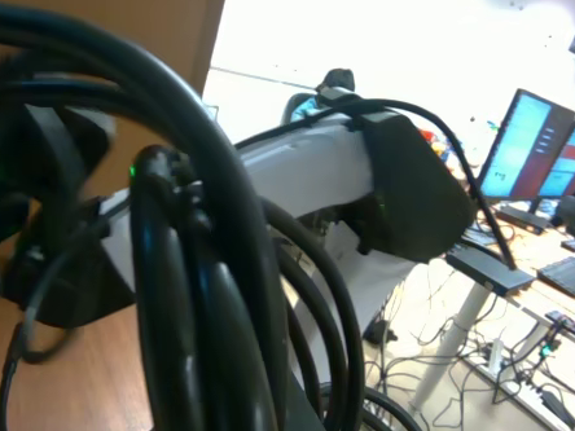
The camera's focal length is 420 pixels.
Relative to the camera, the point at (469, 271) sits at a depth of 131 centimetres.
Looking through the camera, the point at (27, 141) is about 21 centimetres away.
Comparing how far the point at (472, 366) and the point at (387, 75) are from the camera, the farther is the point at (387, 75).
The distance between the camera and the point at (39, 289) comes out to 23 centimetres.
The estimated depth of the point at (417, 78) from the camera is 335 centimetres.
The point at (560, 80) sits 404 centimetres from the camera.
